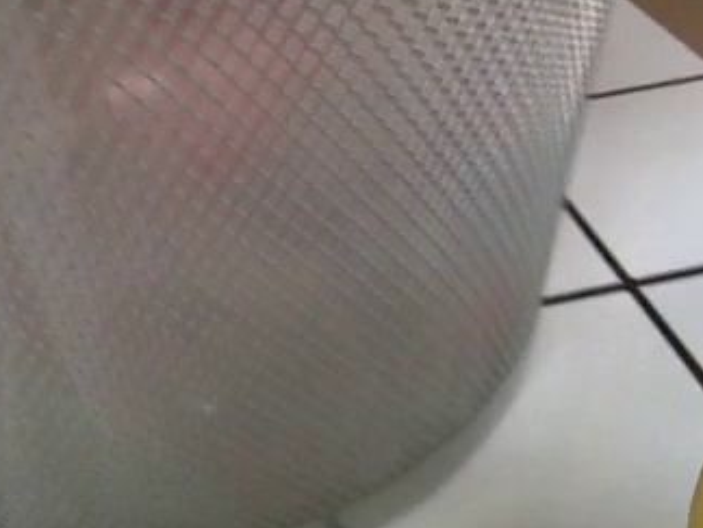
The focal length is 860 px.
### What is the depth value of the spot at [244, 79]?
approx. 4.3 inches

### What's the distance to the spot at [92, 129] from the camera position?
approx. 4.1 inches

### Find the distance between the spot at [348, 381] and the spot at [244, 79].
approx. 2.7 inches

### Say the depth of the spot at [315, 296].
approx. 5.5 inches

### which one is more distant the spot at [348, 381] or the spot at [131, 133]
the spot at [348, 381]

